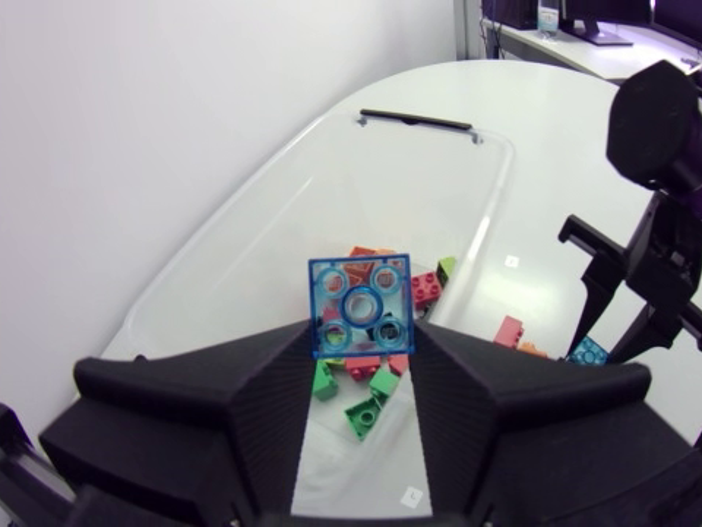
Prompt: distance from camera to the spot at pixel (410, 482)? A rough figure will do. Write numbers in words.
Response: Two hundred forty-eight millimetres

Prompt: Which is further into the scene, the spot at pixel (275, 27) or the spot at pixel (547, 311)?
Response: The spot at pixel (275, 27)

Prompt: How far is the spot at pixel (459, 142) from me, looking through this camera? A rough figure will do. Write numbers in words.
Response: Two hundred fifty-three millimetres

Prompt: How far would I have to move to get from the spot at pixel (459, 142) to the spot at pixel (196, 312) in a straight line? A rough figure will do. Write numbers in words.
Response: Two hundred fifty-two millimetres

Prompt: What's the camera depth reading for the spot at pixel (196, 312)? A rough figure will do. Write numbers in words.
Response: Two hundred thirty-five millimetres

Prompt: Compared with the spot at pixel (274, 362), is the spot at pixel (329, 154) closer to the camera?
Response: No

